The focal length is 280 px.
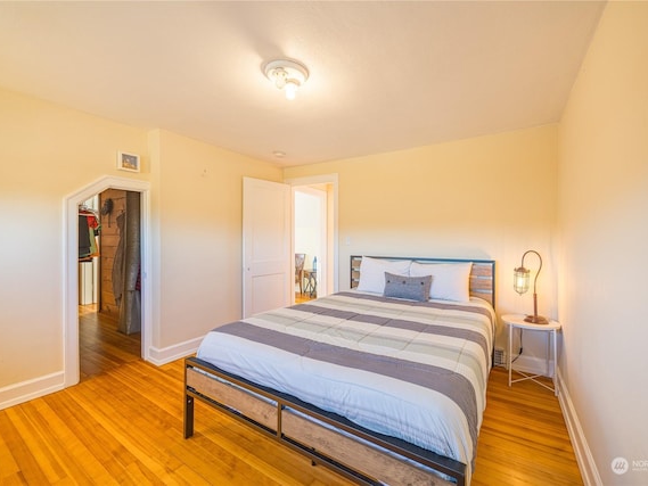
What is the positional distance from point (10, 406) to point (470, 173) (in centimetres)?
469

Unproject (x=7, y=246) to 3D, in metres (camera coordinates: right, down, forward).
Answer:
(-2.49, 0.03, 2.31)

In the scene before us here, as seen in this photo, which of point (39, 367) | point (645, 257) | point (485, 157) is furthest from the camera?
point (485, 157)

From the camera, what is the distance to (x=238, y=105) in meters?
2.43

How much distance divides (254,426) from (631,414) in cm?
171

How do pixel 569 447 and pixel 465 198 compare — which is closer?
pixel 569 447

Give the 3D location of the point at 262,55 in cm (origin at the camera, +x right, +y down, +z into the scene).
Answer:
(-38, -116, 175)

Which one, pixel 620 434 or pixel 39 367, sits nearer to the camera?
pixel 620 434

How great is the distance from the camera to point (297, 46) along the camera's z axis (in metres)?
1.67

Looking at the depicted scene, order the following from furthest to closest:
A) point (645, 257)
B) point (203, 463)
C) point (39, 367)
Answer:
point (39, 367) > point (203, 463) > point (645, 257)

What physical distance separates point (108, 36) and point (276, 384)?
7.11 ft

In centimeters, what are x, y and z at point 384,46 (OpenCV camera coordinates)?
(36, -116, 166)

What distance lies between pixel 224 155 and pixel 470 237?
315 centimetres

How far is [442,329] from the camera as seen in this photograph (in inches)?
76.6

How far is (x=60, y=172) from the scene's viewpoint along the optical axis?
255cm

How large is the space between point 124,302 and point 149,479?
3.05m

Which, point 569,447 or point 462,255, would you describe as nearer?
point 569,447

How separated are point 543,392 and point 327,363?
2.27 meters

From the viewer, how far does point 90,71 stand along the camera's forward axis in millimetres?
1995

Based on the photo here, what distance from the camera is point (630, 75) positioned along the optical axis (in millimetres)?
1095

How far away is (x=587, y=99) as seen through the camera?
168 centimetres

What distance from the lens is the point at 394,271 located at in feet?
10.6

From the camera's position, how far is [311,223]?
640 cm
